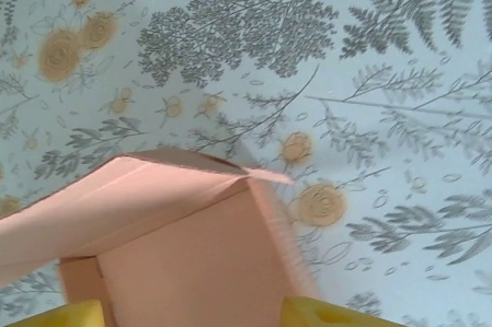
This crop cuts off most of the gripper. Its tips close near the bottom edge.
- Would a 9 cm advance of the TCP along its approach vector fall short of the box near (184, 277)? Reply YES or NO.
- YES
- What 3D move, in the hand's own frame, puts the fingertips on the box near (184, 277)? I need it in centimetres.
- 0.2 cm to the left, then 12.9 cm down, then 16.3 cm forward
